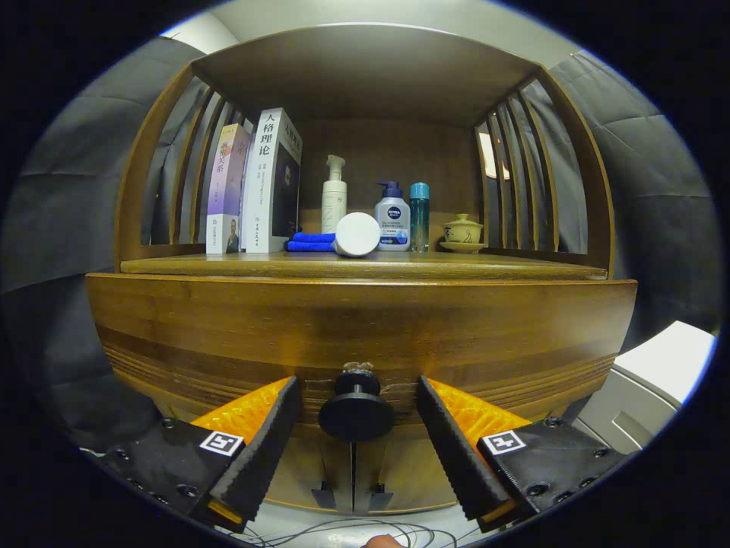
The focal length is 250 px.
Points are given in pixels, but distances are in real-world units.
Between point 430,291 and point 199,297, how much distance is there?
13.9 cm

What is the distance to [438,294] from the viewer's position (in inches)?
5.15

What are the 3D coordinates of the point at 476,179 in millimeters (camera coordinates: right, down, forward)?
(255, -252, 495)

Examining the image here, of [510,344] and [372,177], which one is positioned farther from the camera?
[372,177]

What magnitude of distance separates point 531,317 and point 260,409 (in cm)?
17.0

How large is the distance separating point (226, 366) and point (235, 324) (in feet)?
0.126

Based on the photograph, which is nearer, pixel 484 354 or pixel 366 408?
pixel 366 408

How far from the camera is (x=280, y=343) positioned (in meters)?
0.135

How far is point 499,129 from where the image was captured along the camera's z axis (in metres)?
0.369

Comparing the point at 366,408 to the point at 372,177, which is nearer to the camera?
the point at 366,408

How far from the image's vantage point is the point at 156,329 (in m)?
0.134

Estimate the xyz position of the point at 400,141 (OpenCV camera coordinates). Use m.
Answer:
(0.080, -0.348, 0.489)

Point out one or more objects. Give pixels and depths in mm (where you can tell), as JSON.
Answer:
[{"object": "lidded teacup", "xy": [461, 233], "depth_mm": 420}, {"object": "teal bottle", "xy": [419, 215], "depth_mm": 415}, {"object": "folded blue cloth", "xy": [312, 239], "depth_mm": 350}, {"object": "worktop", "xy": [357, 264]}, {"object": "drawer knob", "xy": [356, 411], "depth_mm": 108}]

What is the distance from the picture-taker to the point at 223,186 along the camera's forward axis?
292mm

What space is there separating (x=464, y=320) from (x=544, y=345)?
0.246ft

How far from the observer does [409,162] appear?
0.495m

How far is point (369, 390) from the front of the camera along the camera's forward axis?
5.02 inches

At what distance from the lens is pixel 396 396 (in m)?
0.140
